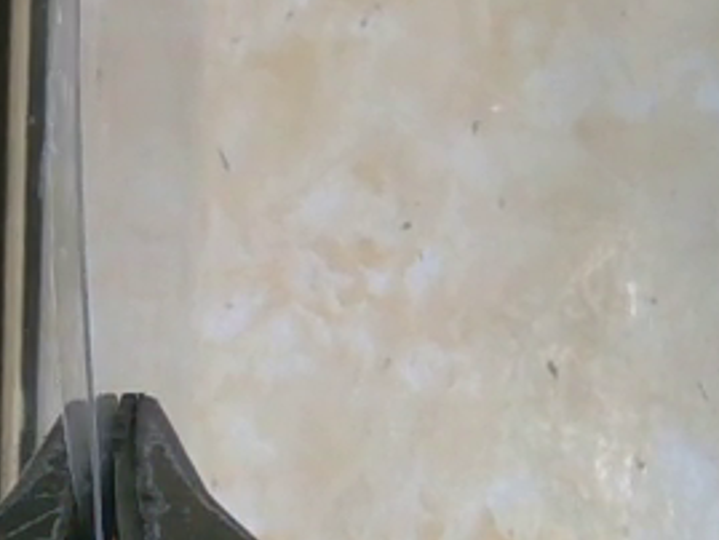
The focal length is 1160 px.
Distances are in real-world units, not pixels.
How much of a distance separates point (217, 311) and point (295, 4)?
0.086 metres

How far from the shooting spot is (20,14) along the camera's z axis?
38.2 cm

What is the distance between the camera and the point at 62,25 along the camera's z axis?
0.371 m

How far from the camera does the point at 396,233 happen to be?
0.905ft

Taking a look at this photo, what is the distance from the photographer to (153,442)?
122 millimetres

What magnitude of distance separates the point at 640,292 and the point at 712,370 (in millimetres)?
20

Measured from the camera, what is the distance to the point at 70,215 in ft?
1.241

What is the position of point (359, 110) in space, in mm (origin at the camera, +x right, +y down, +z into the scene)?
(-1, -38, 283)

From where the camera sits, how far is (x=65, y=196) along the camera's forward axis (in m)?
0.379

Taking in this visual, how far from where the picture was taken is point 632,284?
0.237 meters

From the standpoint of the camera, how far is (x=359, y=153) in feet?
0.929

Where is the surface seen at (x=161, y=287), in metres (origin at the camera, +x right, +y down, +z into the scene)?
(-0.059, 0.005, 0.336)

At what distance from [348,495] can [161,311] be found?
8.5 cm

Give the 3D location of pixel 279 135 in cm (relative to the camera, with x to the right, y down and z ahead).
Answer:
(-2.2, -3.5, 30.2)

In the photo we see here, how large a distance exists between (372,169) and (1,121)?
0.556 feet

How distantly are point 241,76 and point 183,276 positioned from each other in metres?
0.060

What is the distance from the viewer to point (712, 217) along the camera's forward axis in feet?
0.740
